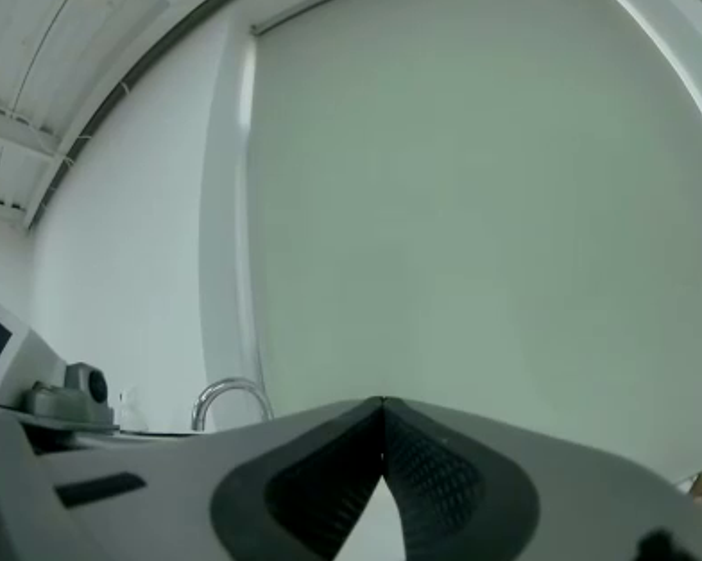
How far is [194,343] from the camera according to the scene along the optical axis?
0.703m

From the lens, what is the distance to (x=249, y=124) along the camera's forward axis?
3.237ft

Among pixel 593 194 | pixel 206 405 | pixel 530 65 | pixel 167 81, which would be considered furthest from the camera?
pixel 167 81

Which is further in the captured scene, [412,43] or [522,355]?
[412,43]

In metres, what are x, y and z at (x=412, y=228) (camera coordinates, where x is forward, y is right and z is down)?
(0.696, 0.163, -0.138)

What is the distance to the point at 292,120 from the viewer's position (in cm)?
89.9

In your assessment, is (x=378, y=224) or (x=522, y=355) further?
(x=378, y=224)

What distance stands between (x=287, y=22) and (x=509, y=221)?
1.408 m

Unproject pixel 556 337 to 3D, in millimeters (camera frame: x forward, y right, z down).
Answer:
(536, 485, 144)

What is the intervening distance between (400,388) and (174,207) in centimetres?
89.3

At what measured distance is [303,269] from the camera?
2.670 ft

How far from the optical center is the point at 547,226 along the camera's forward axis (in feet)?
1.843

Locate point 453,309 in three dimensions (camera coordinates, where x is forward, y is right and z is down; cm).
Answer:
(63.8, 25.4, 7.3)

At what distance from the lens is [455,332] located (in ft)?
2.074

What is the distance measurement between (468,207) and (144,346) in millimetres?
1107

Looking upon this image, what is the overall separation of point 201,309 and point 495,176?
34.37 inches

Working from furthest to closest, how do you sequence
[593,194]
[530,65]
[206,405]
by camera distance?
[530,65] → [593,194] → [206,405]

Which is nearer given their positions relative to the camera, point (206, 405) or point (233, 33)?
point (206, 405)

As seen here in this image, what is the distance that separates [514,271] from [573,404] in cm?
36.6

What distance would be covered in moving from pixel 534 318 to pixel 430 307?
0.258 m

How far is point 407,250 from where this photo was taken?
0.697 meters

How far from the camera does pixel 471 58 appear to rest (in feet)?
2.171

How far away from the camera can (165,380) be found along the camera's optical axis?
0.748m
